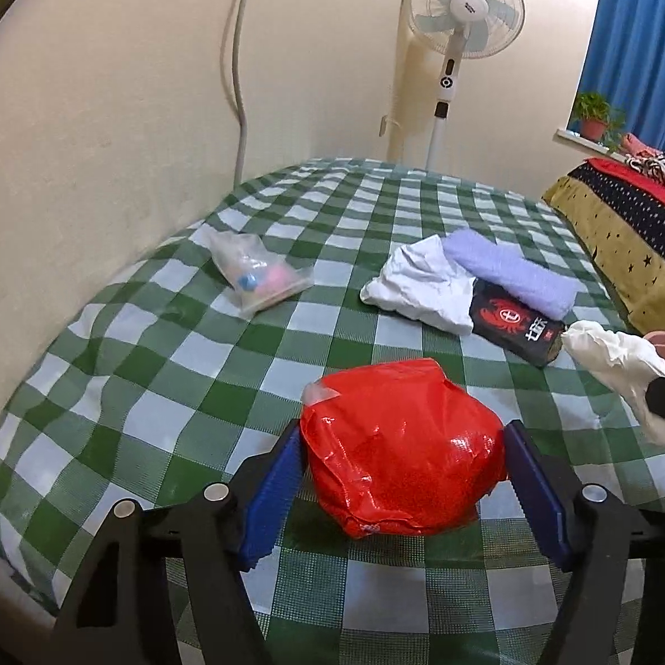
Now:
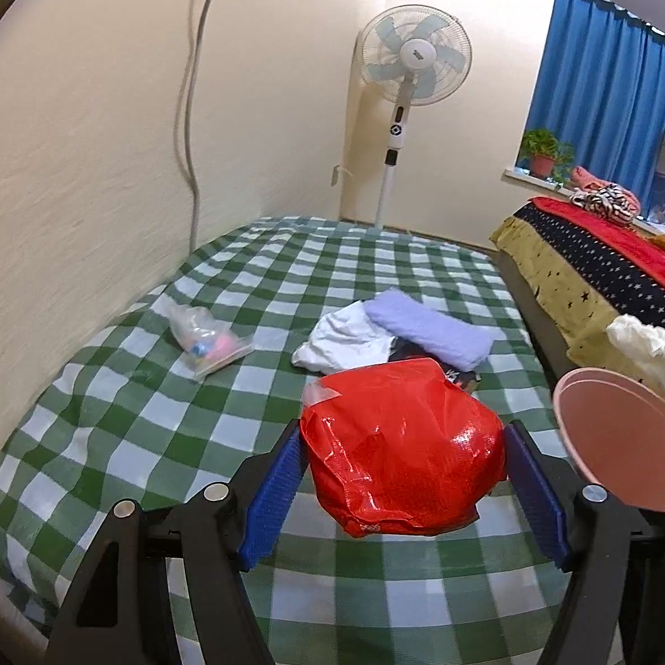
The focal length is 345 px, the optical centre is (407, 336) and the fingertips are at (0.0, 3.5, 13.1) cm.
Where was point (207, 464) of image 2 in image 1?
[255, 420]
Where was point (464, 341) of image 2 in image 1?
[551, 288]
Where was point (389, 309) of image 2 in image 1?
[466, 248]
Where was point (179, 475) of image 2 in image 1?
[217, 434]
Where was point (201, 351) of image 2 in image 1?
[250, 283]
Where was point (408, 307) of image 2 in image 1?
[486, 248]
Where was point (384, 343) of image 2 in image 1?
[466, 283]
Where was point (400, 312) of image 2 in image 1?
[478, 252]
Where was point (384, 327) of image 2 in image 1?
[464, 266]
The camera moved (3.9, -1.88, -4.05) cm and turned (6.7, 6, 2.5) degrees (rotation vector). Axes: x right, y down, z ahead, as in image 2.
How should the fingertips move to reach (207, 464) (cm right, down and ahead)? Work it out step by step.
In image 1: (255, 420)
Lens distortion: too large to triangulate
Depth ≈ 18.7 cm
Right of the camera ≈ -13.1 cm
Down from the camera ≈ 8.4 cm
Offset = (right, down, depth) − fingertips = (-13.1, 8.4, 18.7) − (0.0, 3.5, 13.1) = (-13.1, 4.9, 5.6) cm
Would the fingertips close on that exact spot? no
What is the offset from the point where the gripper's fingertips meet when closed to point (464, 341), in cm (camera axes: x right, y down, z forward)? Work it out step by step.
In image 1: (551, 288)
Lens distortion: too large to triangulate
Depth ≈ 34.7 cm
Right of the camera = (x − centre x) × depth ÷ focal length = (464 − 407) × 34.7 ÷ 345 = 5.7 cm
Down from the camera = (y − centre y) × depth ÷ focal length = (341 − 336) × 34.7 ÷ 345 = 0.5 cm
Offset = (right, down, depth) − fingertips = (5.7, 0.5, 34.7) − (0.0, 3.5, 13.1) = (5.7, -3.0, 21.6) cm
Would the fingertips close on that exact spot? no
